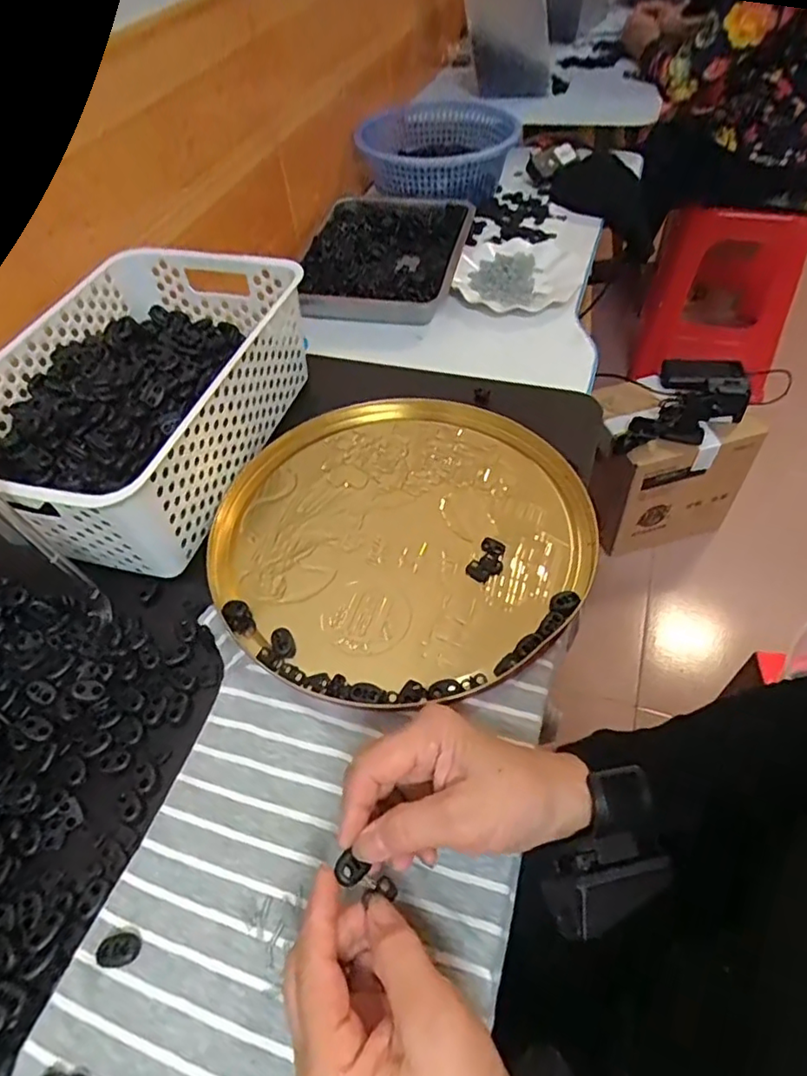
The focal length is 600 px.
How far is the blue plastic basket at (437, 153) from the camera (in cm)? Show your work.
Endpoints: (357, 128), (515, 146)
Real size ≈ 27.0 cm
Size in the image = √((515 − 357)² + (146 − 128)²) = 159 px
Depth = focal length × real size ÷ size in the image = 600 × 27.0 ÷ 159 = 101.9 cm
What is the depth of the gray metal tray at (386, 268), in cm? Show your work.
Endpoints: (302, 258), (460, 258)
Real size ≈ 24.2 cm
Size in the image = 460 − 302 = 158 px
Depth = focal length × real size ÷ size in the image = 600 × 24.2 ÷ 158 = 91.9 cm
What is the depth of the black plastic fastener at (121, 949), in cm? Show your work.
Endpoints: (96, 949), (141, 949)
Real size ≈ 2.4 cm
Size in the image = 141 − 96 = 45 px
Depth = focal length × real size ÷ size in the image = 600 × 2.4 ÷ 45 = 32.0 cm
